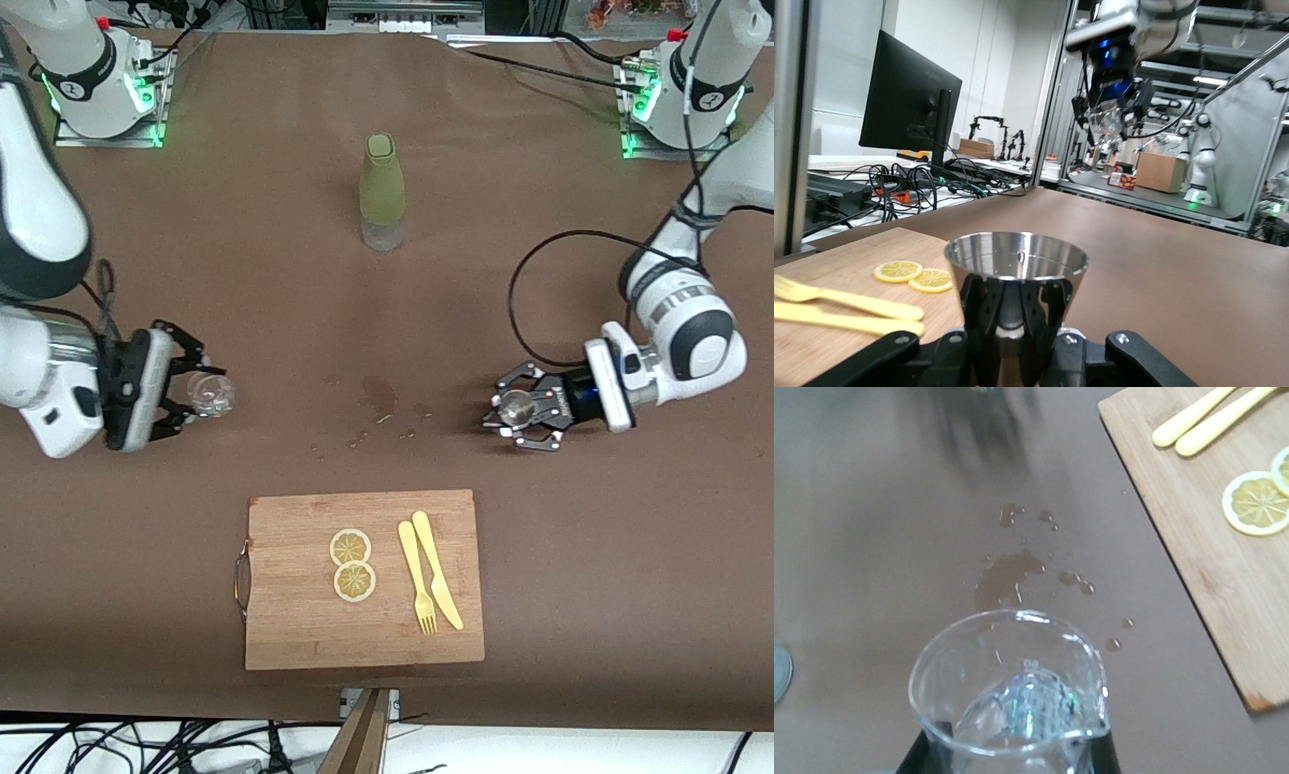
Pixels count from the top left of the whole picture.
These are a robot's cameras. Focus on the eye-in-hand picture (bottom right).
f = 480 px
Give me the range from the camera to the cup at (x=1012, y=737). Tell me briefly.

The camera is 6.0 in from the cup at (x=1012, y=737).

When you look at this photo, can you tell me which of the two, point (x=1268, y=613) or point (x=858, y=511), is positioned farther away from the camera that took it? Tell me briefly.

Point (x=858, y=511) is further.

Tell me how far into the scene point (x=980, y=764) sits, measured from the camera. Tell me briefly.

It's roughly 5.2 in from the lens.

Could you estimate how far point (x=1246, y=699) is from the camera? Tell me briefly.

13.3 in or so.

What's the camera depth reading for point (x=1034, y=401)? Tell me briefly.

About 21.4 in.

Order point (x=1215, y=686) and point (x=796, y=396) by distance to the camera: which is closest? Tell me briefly.

Point (x=1215, y=686) is the nearer one.

Between the cup at (x=1012, y=737) and point (x=980, y=764), what's the distance? Tell me briefly.

0.8 in or so.

